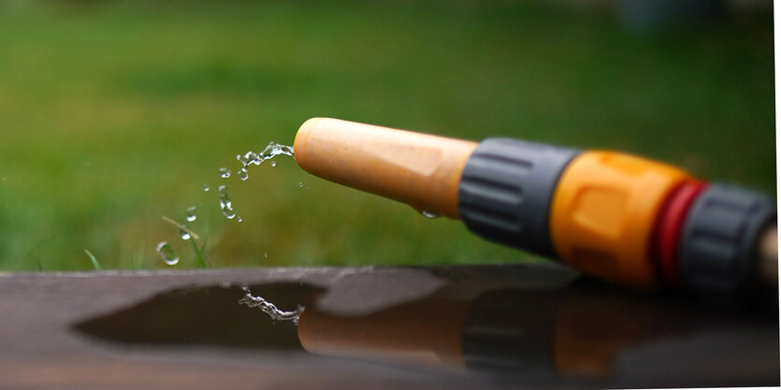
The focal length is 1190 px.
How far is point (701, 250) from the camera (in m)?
0.362
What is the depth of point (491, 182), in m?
0.391
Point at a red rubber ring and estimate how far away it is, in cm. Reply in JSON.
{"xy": [672, 229], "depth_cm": 36.5}
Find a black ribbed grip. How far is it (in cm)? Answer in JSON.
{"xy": [512, 192], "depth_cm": 38.7}
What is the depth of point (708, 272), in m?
0.365
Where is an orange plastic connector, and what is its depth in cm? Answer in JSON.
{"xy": [385, 161], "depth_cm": 41.6}
